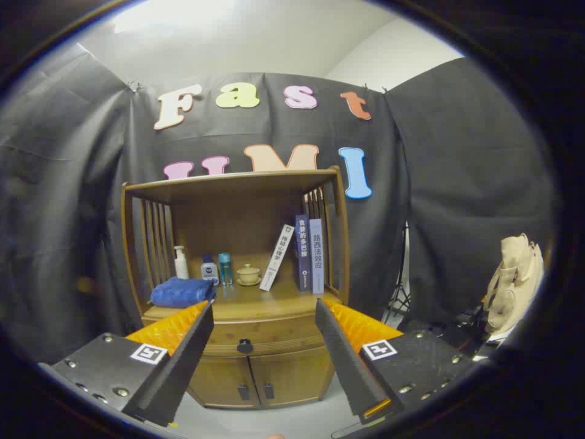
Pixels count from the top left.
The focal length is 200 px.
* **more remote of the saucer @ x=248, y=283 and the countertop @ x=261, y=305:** saucer
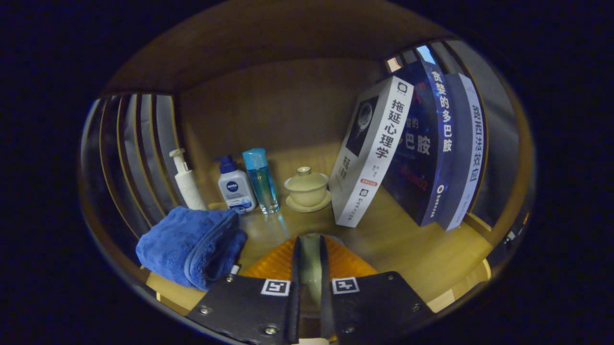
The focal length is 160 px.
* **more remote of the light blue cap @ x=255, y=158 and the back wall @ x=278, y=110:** back wall
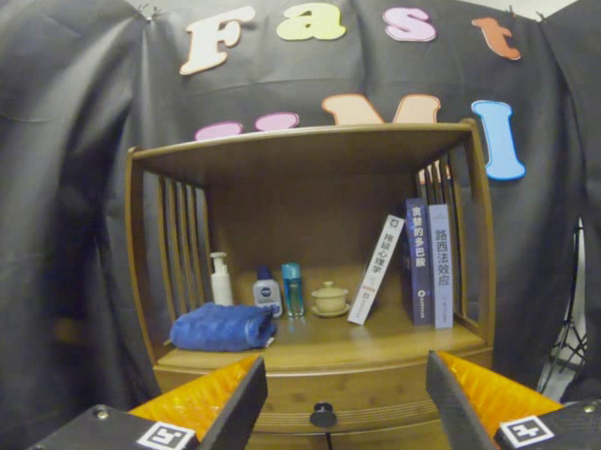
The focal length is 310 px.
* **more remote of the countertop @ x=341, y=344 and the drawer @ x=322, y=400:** countertop
